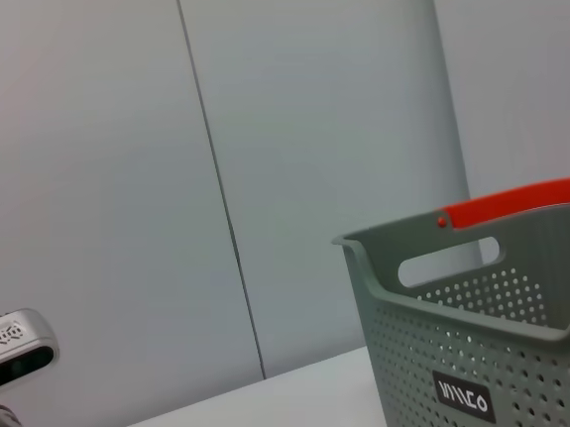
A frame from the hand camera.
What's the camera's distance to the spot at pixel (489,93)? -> about 0.791 m
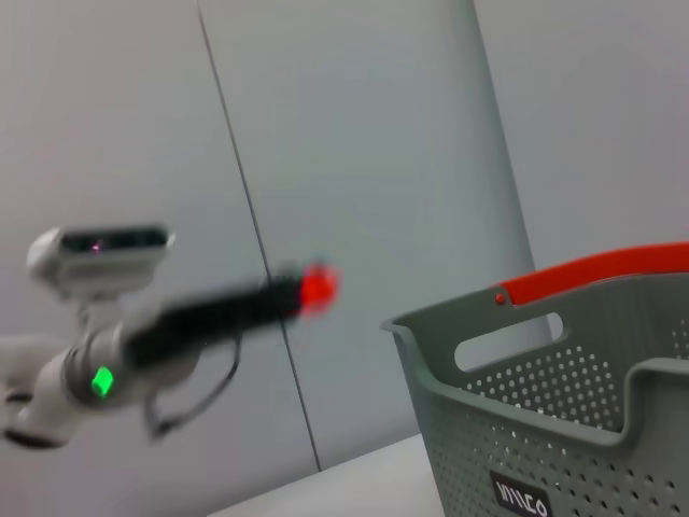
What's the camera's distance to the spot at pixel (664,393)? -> about 0.250 m
